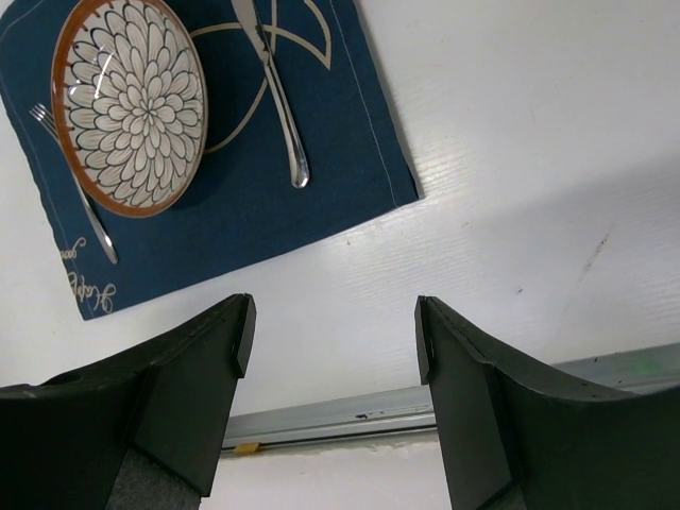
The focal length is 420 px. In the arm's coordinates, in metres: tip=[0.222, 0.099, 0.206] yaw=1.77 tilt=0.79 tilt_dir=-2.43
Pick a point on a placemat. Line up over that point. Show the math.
Placemat: pixel (319, 181)
Going straight down, the gripper lands at: (456, 231)
Error right in the picture ≈ -0.115 m
Error up in the picture ≈ 0.036 m
Picture right, in the arm's axes = (cos(yaw), sin(yaw)) = (cos(1.77), sin(1.77)) = (-0.198, 0.980)
Picture up, in the arm's axes = (-sin(yaw), cos(yaw)) = (-0.980, -0.198)
Move = error right × picture right + error up × picture up = -0.115 × (-0.198, 0.980) + 0.036 × (-0.980, -0.198) = (-0.013, -0.120) m
New position = tip + move = (0.222, 0.099) + (-0.013, -0.120) = (0.209, -0.021) m
Length of the move = √((-0.013)² + (-0.120)²) = 0.121 m
Lined up already (within 0.02 m)? 0.121 ≥ 0.02, so no
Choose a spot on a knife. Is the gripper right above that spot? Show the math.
Knife: pixel (274, 90)
Going straight down, the gripper lands at: (456, 231)
Error right in the picture ≈ -0.157 m
Error up in the picture ≈ 0.111 m
Picture right, in the arm's axes = (cos(yaw), sin(yaw)) = (cos(1.77), sin(1.77)) = (-0.198, 0.980)
Picture up, in the arm's axes = (-sin(yaw), cos(yaw)) = (-0.980, -0.198)
Move = error right × picture right + error up × picture up = -0.157 × (-0.198, 0.980) + 0.111 × (-0.980, -0.198) = (-0.078, -0.176) m
New position = tip + move = (0.222, 0.099) + (-0.078, -0.176) = (0.144, -0.077) m
Length of the move = √((-0.078)² + (-0.176)²) = 0.193 m
Lined up (within 0.02 m)? 0.193 ≥ 0.02, so no
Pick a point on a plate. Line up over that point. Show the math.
Plate: pixel (128, 106)
Going straight down, the gripper lands at: (456, 231)
Error right in the picture ≈ -0.332 m
Error up in the picture ≈ 0.109 m
Picture right, in the arm's axes = (cos(yaw), sin(yaw)) = (cos(1.77), sin(1.77)) = (-0.198, 0.980)
Picture up, in the arm's axes = (-sin(yaw), cos(yaw)) = (-0.980, -0.198)
Move = error right × picture right + error up × picture up = -0.332 × (-0.198, 0.980) + 0.109 × (-0.980, -0.198) = (-0.041, -0.347) m
New position = tip + move = (0.222, 0.099) + (-0.041, -0.347) = (0.181, -0.248) m
Length of the move = √((-0.041)² + (-0.347)²) = 0.349 m
Lined up already (within 0.02 m)? 0.349 ≥ 0.02, so no
